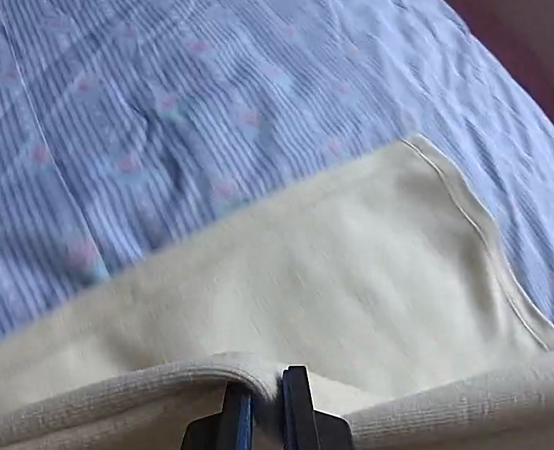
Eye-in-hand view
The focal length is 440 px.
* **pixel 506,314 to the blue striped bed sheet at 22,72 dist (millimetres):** 437
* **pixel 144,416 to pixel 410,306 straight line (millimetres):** 226
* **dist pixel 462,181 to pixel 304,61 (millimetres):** 182
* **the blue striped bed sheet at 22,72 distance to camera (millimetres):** 293
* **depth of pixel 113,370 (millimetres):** 214
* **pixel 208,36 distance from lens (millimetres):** 371
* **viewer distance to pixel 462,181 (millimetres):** 365
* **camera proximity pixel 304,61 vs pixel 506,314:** pixel 506,314
